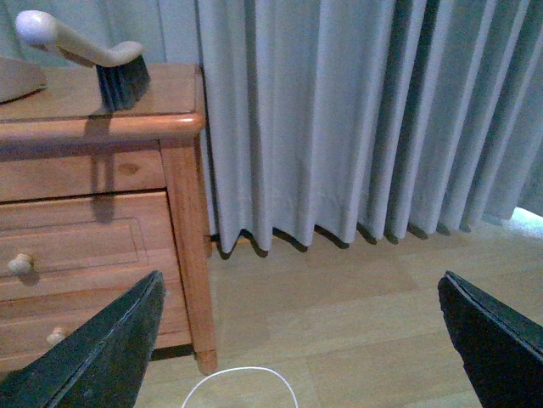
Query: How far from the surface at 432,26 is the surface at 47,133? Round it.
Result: About 76 centimetres.
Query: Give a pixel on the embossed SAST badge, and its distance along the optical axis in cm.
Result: Not in this picture.
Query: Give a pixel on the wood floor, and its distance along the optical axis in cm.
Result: 339,314, 82 centimetres
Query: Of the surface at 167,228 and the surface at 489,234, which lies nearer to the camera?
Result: The surface at 167,228.
